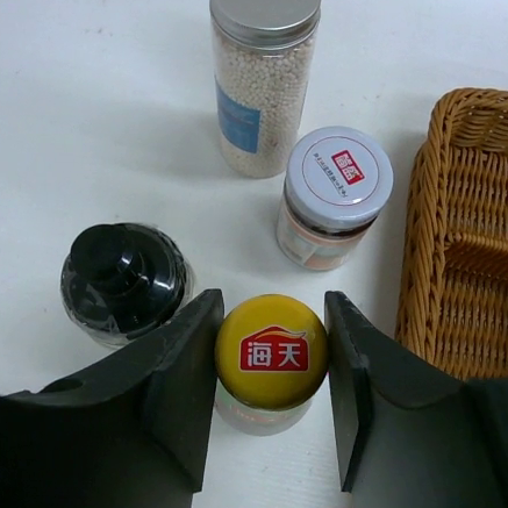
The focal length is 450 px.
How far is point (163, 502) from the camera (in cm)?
8.0
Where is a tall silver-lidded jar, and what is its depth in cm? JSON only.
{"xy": [264, 65], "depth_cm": 24.0}
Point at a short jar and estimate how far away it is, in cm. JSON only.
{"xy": [334, 199], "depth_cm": 25.3}
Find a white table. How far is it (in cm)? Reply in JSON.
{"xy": [52, 117], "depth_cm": 36.0}
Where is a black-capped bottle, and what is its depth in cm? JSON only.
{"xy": [124, 283], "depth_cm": 19.3}
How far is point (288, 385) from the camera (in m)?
0.124
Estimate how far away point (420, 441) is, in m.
0.046
